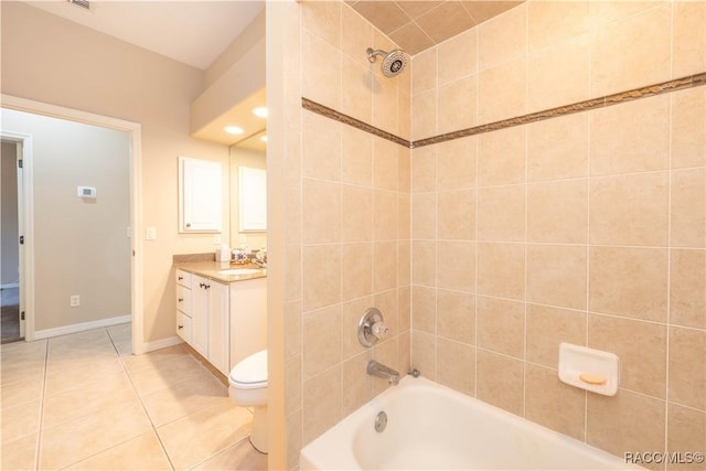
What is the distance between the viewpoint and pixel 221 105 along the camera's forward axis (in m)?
2.33

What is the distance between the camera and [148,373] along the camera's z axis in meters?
2.19

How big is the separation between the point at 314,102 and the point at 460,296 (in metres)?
1.15

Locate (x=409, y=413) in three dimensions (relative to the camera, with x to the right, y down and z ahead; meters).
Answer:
(0.30, 0.93, 1.42)

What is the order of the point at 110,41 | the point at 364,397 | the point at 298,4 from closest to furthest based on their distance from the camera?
the point at 298,4, the point at 364,397, the point at 110,41

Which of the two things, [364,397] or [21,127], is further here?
[21,127]

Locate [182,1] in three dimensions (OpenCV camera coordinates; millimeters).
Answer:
(-1269, -1741, 2008)

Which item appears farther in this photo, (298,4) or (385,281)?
(385,281)

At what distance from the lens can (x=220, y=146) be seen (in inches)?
119

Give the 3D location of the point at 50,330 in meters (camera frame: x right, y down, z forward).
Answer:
(-3.16, 0.99, 2.82)

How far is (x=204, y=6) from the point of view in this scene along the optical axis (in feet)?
6.72

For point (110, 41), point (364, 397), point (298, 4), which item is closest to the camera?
point (298, 4)

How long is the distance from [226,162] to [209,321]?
1.80m

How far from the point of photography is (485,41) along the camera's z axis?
1308 millimetres

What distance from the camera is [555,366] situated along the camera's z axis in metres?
1.13

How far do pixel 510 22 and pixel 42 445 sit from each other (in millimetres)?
3165

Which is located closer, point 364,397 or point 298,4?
point 298,4

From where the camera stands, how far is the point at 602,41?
3.36 ft

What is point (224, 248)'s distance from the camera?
110 inches

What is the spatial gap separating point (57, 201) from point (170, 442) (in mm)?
3027

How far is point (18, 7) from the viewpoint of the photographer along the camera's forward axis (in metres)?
2.02

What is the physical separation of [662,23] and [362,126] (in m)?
1.10

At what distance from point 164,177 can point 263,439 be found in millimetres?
2494
